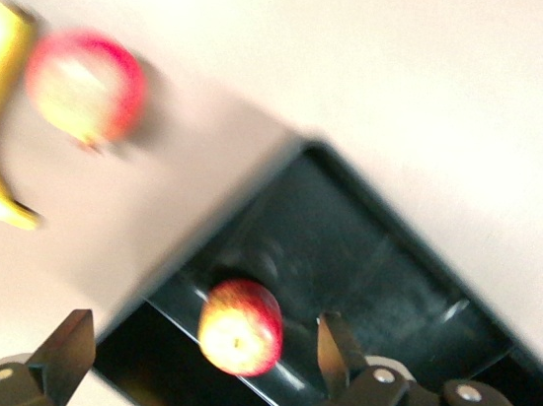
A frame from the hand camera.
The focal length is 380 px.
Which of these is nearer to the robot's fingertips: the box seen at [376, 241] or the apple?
It's the apple that's closer.
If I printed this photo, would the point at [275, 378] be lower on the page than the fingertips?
Yes.
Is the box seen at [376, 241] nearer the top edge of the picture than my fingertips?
Yes.
